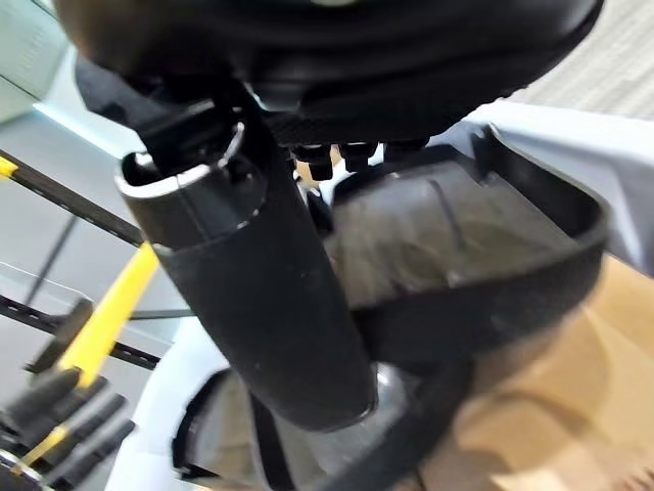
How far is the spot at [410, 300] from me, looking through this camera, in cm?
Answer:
~9.5 cm
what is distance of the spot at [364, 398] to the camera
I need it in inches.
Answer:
~3.3 in
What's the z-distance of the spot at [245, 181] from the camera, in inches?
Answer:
~2.2 in
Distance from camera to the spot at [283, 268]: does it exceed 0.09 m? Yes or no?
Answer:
no
